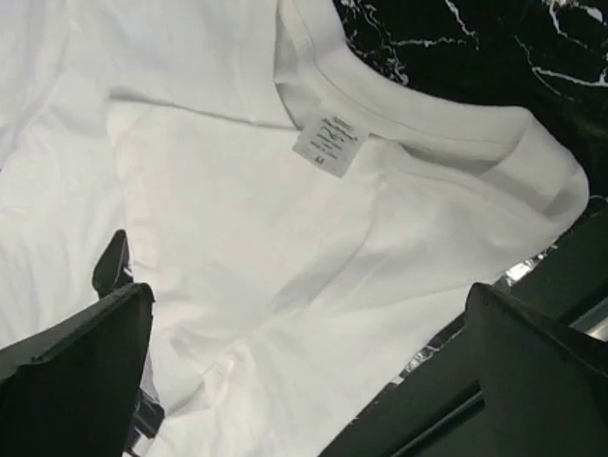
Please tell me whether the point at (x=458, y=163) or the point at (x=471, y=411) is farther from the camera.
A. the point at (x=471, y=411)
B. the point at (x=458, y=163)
A
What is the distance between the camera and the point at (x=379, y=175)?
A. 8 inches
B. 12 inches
B
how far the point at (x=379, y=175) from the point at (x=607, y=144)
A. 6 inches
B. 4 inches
B
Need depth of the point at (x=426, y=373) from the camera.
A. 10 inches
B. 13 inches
B
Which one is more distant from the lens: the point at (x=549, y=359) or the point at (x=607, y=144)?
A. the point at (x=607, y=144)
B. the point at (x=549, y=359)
A
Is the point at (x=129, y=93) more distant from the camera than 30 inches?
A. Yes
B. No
B
